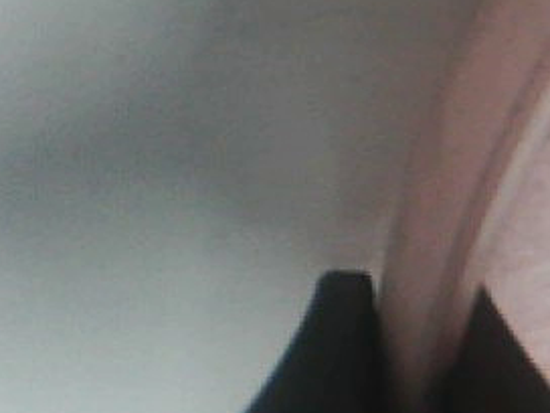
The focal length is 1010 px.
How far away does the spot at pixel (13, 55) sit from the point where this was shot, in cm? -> It's about 11.6 cm away.
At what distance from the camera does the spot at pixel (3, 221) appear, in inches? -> That's 5.0 in.
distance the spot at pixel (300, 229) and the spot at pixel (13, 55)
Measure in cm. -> Around 4.4 cm, point to point.
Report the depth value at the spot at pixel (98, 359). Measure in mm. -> It's roughly 141 mm from the lens.
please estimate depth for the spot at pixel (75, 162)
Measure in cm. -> I'd estimate 12.5 cm.
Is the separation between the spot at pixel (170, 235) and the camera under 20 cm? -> yes
